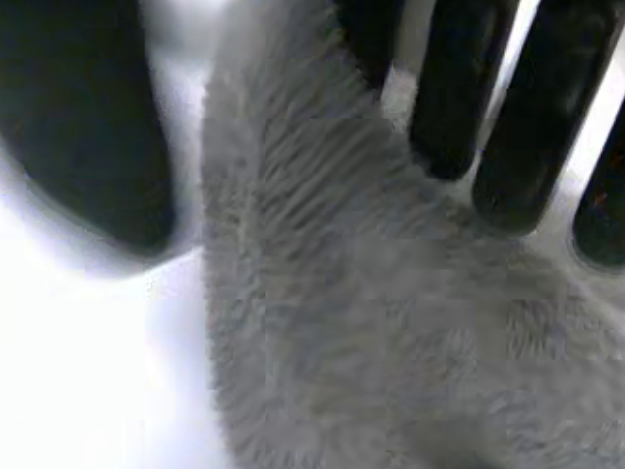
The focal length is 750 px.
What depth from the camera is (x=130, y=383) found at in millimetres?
280

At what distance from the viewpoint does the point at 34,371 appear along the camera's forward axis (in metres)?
0.271

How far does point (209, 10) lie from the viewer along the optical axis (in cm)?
48.2

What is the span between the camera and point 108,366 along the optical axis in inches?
11.11

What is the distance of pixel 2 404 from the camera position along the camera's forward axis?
0.853ft

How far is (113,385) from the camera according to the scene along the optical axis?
10.95 inches

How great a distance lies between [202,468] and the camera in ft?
0.865
